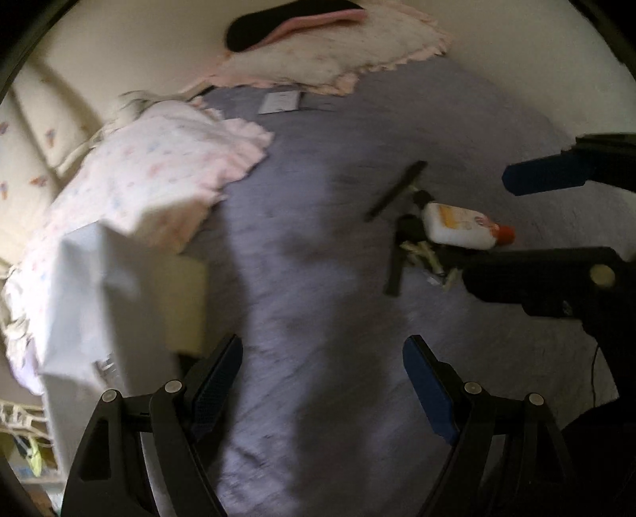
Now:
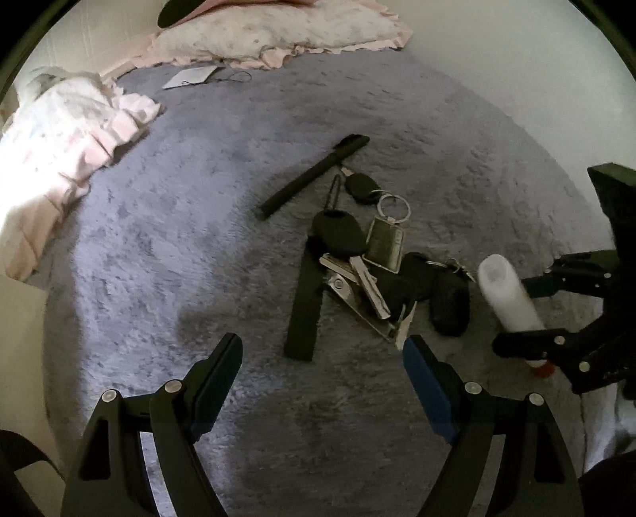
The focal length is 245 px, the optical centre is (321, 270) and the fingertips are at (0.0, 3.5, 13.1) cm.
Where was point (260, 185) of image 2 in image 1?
[364, 199]
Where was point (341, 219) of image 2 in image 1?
[413, 219]
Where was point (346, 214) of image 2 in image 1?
[415, 217]
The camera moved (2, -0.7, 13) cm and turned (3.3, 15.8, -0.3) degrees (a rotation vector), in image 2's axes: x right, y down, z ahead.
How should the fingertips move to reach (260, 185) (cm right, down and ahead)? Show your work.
In image 1: (364, 199)
Lens distortion: too large to triangulate
Depth ≈ 17.7 cm
Right of the camera ≈ -4.7 cm
Down from the camera ≈ -6.5 cm
Offset = (right, down, depth) - fingertips = (-4.7, -6.5, 17.7) - (0.0, 3.5, 13.1) = (-4.7, -10.0, 4.6) cm
Between the fingers? no
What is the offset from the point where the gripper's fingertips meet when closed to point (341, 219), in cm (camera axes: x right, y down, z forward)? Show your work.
In image 1: (413, 219)
Lens distortion: too large to triangulate
Depth ≈ 16.6 cm
Right of the camera = (x - centre x) · depth / focal length = (341 - 321) · 16.6 / 245 = 1.4 cm
Down from the camera = (y - centre y) · depth / focal length = (219 - 270) · 16.6 / 245 = -3.5 cm
Offset = (right, down, depth) - fingertips = (1.4, -3.5, 16.6) - (0.0, 3.5, 13.1) = (1.4, -7.0, 3.5) cm
Between the fingers? no
